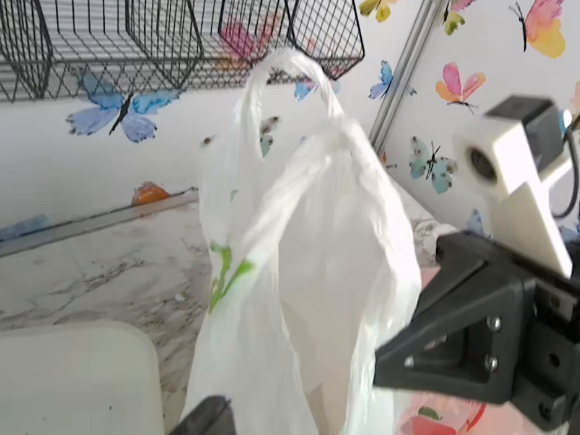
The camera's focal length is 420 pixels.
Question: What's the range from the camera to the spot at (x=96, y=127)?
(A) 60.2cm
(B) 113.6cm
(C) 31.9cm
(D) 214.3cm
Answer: (A)

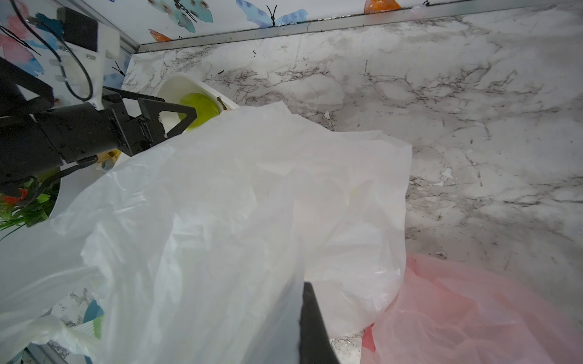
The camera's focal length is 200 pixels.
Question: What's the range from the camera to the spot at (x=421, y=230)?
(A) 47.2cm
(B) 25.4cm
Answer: (B)

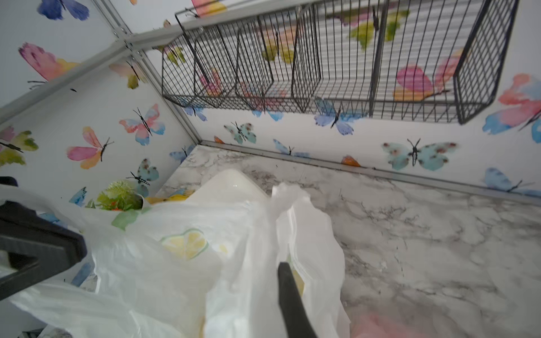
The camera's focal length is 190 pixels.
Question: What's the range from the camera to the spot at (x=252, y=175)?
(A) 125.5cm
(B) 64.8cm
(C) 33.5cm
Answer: (B)

